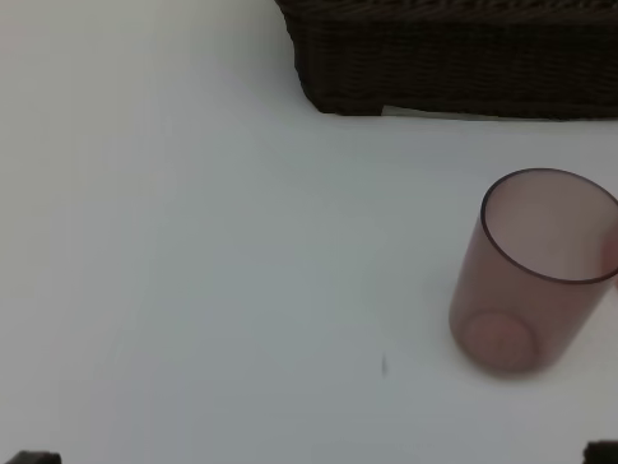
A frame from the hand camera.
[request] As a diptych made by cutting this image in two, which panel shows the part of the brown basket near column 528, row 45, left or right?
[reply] Right
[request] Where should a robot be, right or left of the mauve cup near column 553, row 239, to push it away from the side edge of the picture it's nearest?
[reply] Right
